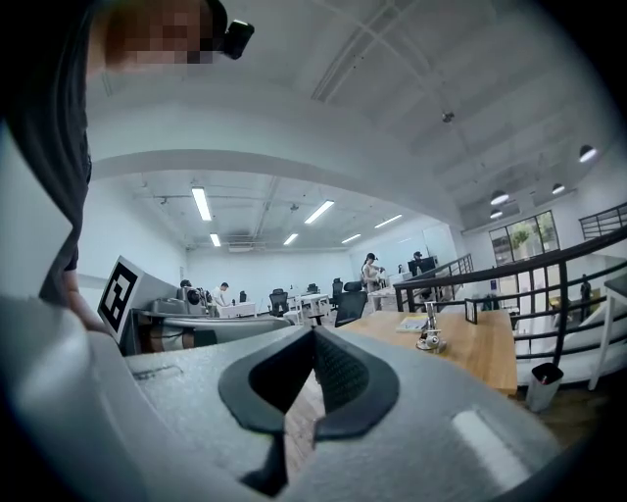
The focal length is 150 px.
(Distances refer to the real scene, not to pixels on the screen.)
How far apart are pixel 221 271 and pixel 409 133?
6.800 metres

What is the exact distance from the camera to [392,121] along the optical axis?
6.433ft

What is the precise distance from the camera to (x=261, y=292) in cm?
537.2

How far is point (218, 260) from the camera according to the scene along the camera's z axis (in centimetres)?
499.0

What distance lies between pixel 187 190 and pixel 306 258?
4.743 m

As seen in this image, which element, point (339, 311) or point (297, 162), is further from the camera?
point (339, 311)

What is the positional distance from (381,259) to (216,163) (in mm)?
6328

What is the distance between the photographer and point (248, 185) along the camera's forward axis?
2890 millimetres

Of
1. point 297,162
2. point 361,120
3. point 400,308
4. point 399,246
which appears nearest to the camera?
point 297,162

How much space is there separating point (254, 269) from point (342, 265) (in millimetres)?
3707

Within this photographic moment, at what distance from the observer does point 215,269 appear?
15.985ft

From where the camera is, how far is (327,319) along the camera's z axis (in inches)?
164.08

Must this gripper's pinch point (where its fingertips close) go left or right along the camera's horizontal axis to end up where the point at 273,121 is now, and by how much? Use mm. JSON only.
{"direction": "left", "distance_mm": 371}

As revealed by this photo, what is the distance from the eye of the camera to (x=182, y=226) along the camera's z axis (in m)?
3.576

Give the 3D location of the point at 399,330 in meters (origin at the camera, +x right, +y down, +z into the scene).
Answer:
(0.566, 0.547, 0.865)

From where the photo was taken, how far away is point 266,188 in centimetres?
313.9

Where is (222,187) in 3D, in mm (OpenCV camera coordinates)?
(-1976, -1333, 2709)

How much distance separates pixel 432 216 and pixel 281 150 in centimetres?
352.7

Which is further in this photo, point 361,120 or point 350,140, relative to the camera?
point 361,120

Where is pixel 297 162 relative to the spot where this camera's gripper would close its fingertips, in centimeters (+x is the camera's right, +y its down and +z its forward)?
(-14.4, -75.9, 97.2)

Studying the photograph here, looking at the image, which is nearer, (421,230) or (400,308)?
(400,308)

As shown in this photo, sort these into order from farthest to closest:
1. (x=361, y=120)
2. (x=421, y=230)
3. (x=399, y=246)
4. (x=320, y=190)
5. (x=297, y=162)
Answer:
(x=399, y=246), (x=421, y=230), (x=320, y=190), (x=361, y=120), (x=297, y=162)

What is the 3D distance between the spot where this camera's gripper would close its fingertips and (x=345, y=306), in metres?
2.017

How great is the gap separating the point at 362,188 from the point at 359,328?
4.734 ft

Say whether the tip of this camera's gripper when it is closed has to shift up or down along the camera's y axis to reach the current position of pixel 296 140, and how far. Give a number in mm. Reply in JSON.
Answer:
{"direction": "up", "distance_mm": 1015}

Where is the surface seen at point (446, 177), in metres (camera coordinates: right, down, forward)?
(4.182, -2.342, 3.585)

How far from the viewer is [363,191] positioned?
166.3 centimetres
